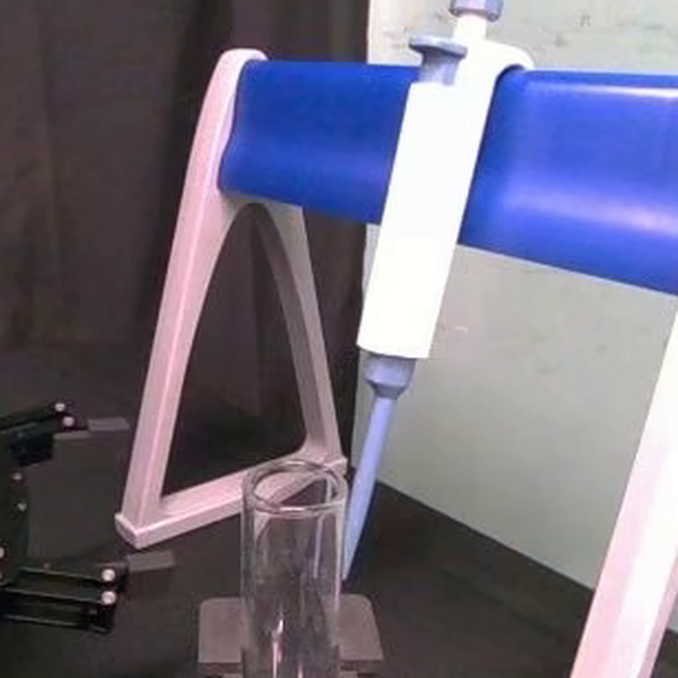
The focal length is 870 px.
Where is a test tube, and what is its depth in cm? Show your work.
Location: (292, 511)
Endpoints: (245, 630), (335, 630)
Apparent span = 335 - 245 = 90 px
True span ≈ 1.5 cm
Depth = focal length * true span / apparent span = 870 * 1.5 / 90 = 14.5 cm
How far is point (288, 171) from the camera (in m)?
0.423
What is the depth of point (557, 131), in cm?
31.0
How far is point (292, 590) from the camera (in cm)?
13.8
